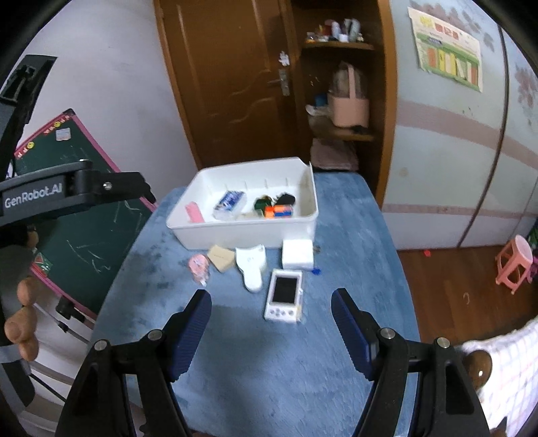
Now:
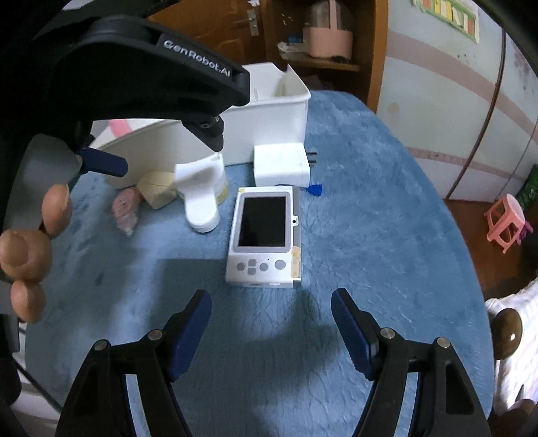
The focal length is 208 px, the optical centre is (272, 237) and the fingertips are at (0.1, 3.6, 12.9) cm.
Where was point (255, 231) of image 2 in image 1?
[280, 295]
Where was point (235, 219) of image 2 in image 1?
[271, 287]
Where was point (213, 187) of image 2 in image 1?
[259, 267]
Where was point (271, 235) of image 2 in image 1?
[288, 297]
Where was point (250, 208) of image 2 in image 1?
[279, 283]
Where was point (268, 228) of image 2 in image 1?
[287, 293]
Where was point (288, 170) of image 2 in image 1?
[301, 261]
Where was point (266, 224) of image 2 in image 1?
[286, 292]
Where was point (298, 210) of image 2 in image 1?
[303, 285]
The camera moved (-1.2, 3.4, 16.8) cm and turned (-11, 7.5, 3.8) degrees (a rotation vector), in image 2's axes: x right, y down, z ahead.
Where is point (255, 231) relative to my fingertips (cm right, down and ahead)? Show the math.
Match in image 1: (280, 295)
Lens distortion: too large to triangulate
Depth by eye: about 16.1 cm
Right of the camera = (x - centre x) * depth / focal length = (255 - 272) * 16.1 / 208 = -1.3 cm
Down from the camera = (y - centre y) * depth / focal length = (231 - 237) * 16.1 / 208 = -0.5 cm
Offset = (right, down, depth) - fingertips = (-1.3, -0.5, 16.1) - (0.1, 3.6, 12.9) = (-1.4, -4.1, 3.2) cm
If I closed now, would that point be between the fingertips? no
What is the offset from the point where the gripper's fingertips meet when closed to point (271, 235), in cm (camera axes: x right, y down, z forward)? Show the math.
Match in image 1: (288, 297)
Lens distortion: too large to triangulate
Depth by eye: about 15.8 cm
Right of the camera = (x - centre x) * depth / focal length = (271 - 272) * 15.8 / 208 = -0.1 cm
Down from the camera = (y - centre y) * depth / focal length = (235 - 237) * 15.8 / 208 = -0.2 cm
Offset = (right, down, depth) - fingertips = (-0.1, -0.2, 15.8) - (0.1, 3.6, 12.9) = (-0.2, -3.8, 2.9) cm
If I closed now, would that point be between the fingertips? no
